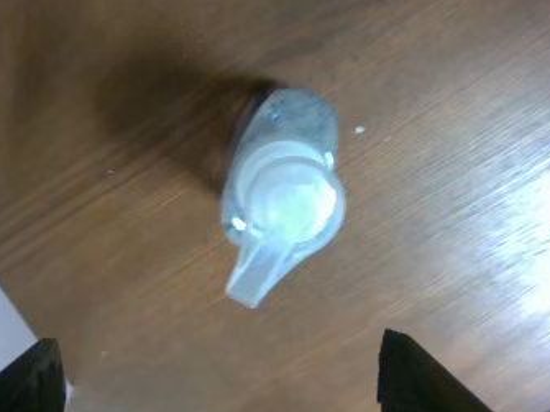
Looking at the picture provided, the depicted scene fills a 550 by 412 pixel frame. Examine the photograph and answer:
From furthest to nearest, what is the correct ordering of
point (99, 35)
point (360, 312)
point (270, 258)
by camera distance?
1. point (360, 312)
2. point (99, 35)
3. point (270, 258)

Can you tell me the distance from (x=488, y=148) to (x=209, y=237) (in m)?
0.19

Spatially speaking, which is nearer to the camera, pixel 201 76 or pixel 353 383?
pixel 201 76

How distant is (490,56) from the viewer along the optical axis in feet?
1.15

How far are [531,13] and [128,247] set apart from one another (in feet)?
0.98

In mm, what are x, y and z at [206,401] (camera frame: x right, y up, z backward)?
(-51, -141, -391)

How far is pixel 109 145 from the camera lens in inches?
13.41

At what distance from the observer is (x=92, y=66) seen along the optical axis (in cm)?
32.8

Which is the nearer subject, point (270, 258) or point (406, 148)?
point (270, 258)

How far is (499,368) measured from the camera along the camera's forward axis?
405mm

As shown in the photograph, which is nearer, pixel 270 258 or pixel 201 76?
pixel 270 258

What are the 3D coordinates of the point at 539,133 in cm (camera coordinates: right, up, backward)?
(16.9, 4.7, -36.7)

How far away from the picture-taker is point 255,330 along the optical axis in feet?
1.25

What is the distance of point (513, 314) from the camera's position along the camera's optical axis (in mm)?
396

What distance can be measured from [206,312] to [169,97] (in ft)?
0.49

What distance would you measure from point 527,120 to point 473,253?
94 millimetres

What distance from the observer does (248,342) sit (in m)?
0.38

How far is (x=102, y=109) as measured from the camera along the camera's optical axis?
335 millimetres

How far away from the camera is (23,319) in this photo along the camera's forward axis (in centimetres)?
36.3

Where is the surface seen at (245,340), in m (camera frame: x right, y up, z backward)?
(-0.022, -0.095, -0.383)

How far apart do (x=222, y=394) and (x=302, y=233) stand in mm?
239

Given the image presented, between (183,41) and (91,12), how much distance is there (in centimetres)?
6.2

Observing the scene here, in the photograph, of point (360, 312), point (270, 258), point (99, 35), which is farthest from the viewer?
point (360, 312)
